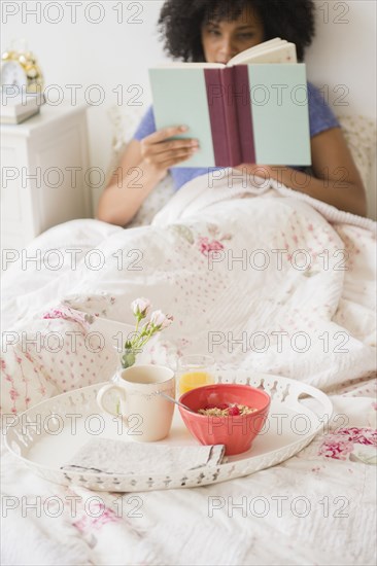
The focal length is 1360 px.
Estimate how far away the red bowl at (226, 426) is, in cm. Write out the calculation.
Opposite edges: (178, 408), (269, 408)
Real size parallel to the image plane ≈ 14.0 cm
Size in the image = 269 − 178 = 91 px
Depth = focal length × real size ÷ size in the image = 1360 × 14.0 ÷ 91 = 209.2 cm
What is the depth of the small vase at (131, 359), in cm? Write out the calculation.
Opposite edges: (131, 348), (124, 369)
Real size parallel to the image plane ≈ 3.5 cm
Size in the image = √((131 − 124)² + (369 − 348)²) = 22 px
Depth = focal length × real size ÷ size in the image = 1360 × 3.5 ÷ 22 = 216.4 cm
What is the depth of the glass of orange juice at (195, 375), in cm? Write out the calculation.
Opposite edges: (186, 354), (186, 392)
Real size parallel to the image plane ≈ 6.4 cm
Size in the image = 392 − 354 = 38 px
Depth = focal length × real size ÷ size in the image = 1360 × 6.4 ÷ 38 = 229.1 cm
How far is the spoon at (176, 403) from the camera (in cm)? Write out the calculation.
Opposite edges: (158, 392), (194, 412)
Real size parallel to the image plane ≈ 6.4 cm
Size in the image = √((194 − 158)² + (412 − 392)²) = 41 px
Depth = focal length × real size ÷ size in the image = 1360 × 6.4 ÷ 41 = 212.3 cm
